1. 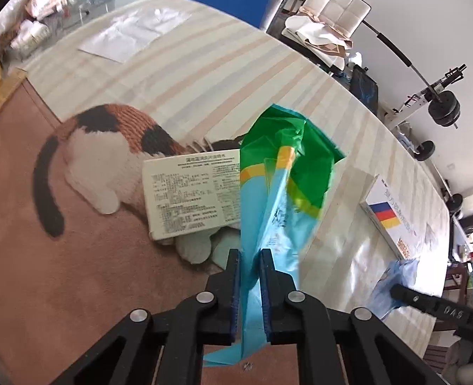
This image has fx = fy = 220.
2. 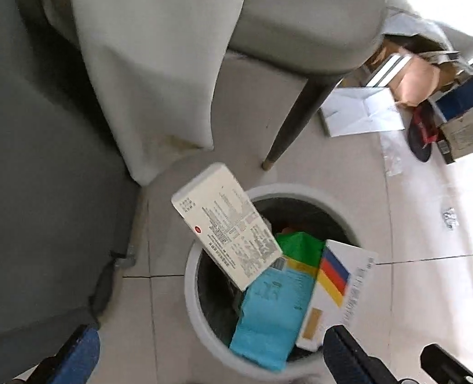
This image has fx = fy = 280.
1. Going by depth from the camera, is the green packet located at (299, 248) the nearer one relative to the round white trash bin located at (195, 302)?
no
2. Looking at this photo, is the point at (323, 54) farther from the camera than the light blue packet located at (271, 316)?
no
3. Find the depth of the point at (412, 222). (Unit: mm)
635 mm
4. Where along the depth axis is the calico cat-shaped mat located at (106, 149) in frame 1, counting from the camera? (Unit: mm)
199 mm
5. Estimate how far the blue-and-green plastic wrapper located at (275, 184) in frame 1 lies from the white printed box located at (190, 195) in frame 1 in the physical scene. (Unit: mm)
93 mm
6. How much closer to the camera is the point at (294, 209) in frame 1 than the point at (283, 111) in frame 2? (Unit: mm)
511 mm
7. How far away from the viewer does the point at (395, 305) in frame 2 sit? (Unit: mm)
586 mm
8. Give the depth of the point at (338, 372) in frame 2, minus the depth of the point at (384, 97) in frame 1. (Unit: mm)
-1559 mm
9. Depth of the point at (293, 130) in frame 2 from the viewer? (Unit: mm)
400 mm
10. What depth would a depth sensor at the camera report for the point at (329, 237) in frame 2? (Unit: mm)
378 mm
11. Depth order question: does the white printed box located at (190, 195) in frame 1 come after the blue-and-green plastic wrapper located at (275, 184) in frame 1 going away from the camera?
yes
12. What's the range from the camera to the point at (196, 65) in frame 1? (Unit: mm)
271 mm
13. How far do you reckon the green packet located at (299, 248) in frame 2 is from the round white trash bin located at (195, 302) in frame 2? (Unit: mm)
151 mm
